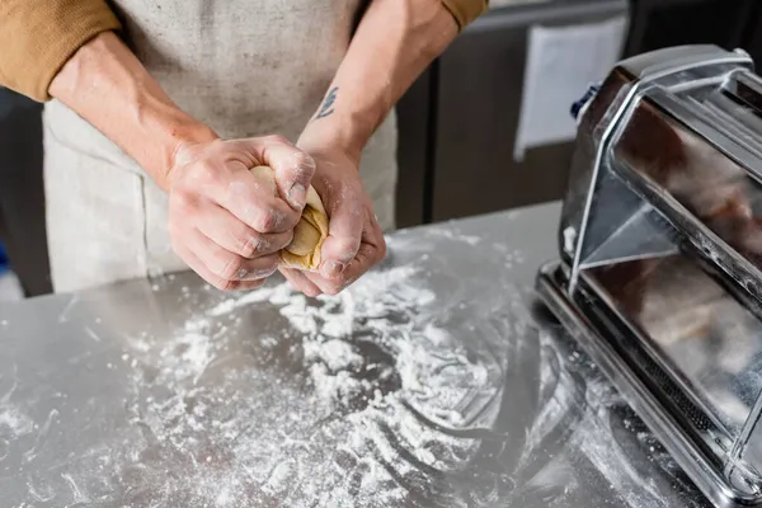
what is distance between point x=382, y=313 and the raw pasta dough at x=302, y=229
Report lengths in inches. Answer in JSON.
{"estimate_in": 6.7}
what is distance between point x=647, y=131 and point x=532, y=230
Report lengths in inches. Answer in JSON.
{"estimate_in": 9.9}
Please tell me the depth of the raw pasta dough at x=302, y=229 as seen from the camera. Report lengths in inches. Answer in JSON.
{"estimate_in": 34.3}
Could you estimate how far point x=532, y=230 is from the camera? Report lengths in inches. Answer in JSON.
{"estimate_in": 44.1}
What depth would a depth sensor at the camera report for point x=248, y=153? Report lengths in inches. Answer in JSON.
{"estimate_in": 34.0}
